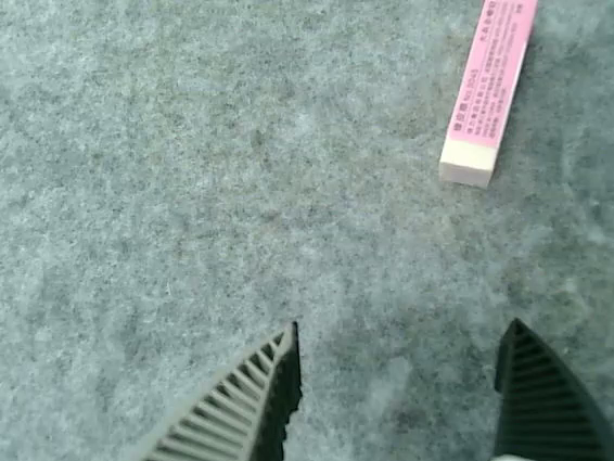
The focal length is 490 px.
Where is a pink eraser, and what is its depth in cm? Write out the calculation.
Pixel: (489, 86)
Edge pixels: (461, 82), (513, 96)
Span in pixels = √((513 − 461)² + (96 − 82)²) = 54 px
Real span ≈ 1.5 cm
Depth = focal length × real span ÷ span in pixels = 490 × 1.5 ÷ 54 = 13.6 cm
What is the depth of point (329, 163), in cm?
15.5
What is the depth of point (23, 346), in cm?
16.3
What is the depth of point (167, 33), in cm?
17.6
